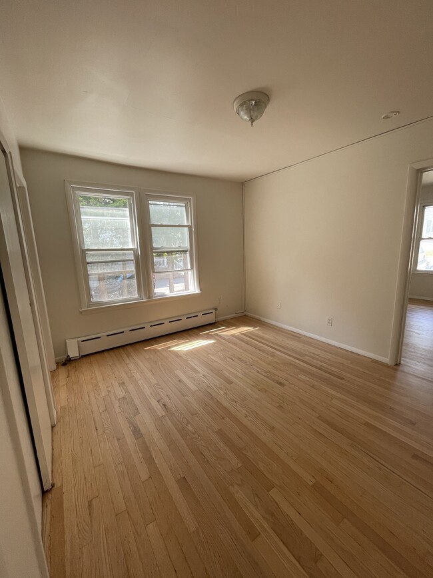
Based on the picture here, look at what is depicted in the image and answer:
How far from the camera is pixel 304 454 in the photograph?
1.60m

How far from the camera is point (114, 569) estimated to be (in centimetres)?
105

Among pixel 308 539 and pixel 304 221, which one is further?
pixel 304 221

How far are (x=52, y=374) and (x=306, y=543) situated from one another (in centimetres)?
293

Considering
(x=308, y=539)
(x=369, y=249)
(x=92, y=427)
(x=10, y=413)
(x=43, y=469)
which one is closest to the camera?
(x=10, y=413)

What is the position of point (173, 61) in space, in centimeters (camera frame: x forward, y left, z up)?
(146, 27, 146)

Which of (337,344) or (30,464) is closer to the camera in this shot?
(30,464)

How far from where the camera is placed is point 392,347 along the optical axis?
2.66 metres

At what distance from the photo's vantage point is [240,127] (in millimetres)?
2230

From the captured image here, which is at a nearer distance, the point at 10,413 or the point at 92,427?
the point at 10,413

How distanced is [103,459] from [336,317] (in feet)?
10.0

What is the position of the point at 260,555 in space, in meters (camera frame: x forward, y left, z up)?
(1.08, -0.21, -1.26)

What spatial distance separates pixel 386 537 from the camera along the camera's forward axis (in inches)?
44.6

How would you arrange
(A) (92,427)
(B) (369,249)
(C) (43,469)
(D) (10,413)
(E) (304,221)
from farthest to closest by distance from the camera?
(E) (304,221) > (B) (369,249) > (A) (92,427) > (C) (43,469) > (D) (10,413)

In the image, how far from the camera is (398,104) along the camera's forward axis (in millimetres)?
1934

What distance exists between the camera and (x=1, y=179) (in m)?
1.31

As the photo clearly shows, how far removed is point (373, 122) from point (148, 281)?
3314 millimetres

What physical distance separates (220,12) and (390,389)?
10.3ft

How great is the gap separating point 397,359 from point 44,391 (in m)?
3.59

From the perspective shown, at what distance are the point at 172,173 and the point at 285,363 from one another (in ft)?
10.8

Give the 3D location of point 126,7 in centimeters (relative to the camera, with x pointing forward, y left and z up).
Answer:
(112, 44, 138)

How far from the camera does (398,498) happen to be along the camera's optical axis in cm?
131

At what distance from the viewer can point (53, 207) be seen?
285cm
